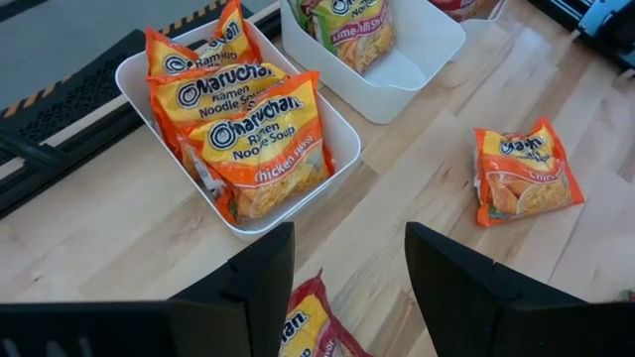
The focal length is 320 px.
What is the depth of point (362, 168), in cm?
37.6
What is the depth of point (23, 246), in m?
0.279
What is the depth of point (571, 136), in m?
0.462
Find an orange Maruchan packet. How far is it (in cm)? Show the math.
Pixel: (526, 183)
Edge pixels: (511, 134), (531, 213)
Apparent span = √((531 − 511)² + (213 − 134)²) = 81 px
Physical span ≈ 9.7 cm
Distance = focal length × physical span ÷ apparent span = 320 × 9.7 ÷ 81 = 38.3 cm
